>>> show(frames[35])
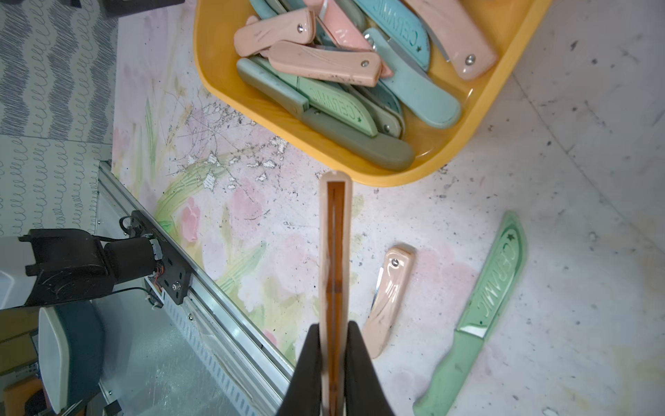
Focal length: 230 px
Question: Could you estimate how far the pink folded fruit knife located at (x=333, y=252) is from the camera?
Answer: 6.8 centimetres

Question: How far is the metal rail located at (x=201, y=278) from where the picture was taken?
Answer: 35.5 centimetres

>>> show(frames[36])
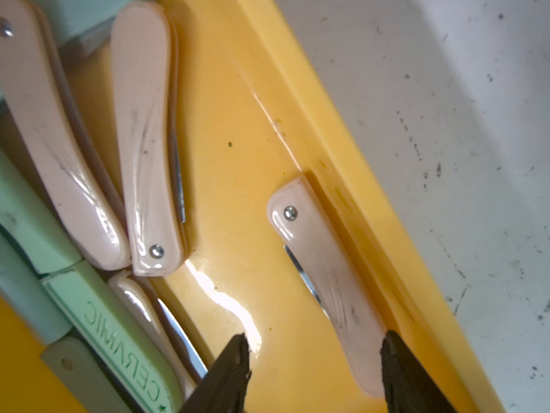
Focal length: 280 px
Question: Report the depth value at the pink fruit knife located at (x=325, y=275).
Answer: 11.6 centimetres

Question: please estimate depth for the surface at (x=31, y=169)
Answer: 12.7 centimetres

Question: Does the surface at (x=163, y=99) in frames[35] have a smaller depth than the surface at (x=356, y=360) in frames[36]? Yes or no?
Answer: no

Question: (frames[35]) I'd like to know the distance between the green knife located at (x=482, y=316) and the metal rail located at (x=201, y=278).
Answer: 35.9 centimetres

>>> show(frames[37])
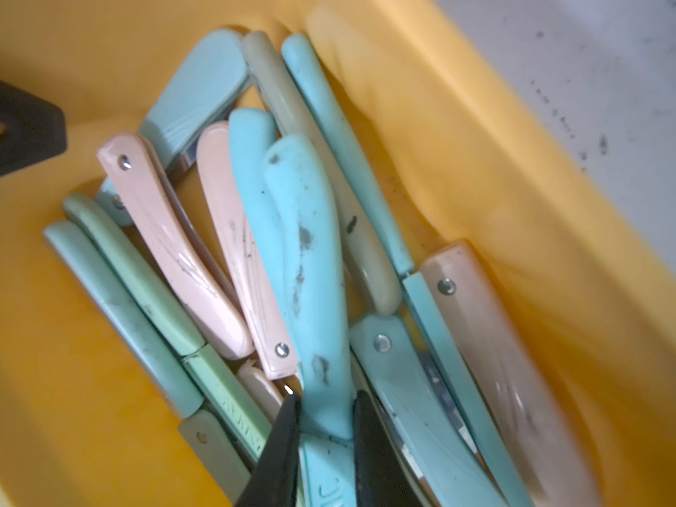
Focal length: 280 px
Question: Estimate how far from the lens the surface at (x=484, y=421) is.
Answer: 10.0 centimetres

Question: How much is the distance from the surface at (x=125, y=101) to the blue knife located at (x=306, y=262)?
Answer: 10.0 centimetres

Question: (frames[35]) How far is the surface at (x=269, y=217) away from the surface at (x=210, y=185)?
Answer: 11.7 centimetres

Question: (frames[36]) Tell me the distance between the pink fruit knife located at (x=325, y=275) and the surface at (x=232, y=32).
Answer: 9.8 centimetres

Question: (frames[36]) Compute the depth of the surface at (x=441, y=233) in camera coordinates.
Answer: 11.6 centimetres

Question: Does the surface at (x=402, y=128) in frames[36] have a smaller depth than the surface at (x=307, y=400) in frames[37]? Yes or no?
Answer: no

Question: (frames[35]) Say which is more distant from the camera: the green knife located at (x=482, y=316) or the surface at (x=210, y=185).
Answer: the surface at (x=210, y=185)

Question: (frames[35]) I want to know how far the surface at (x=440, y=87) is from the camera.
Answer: 16.5 centimetres

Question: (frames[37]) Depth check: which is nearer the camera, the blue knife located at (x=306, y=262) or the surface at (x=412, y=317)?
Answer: the blue knife located at (x=306, y=262)

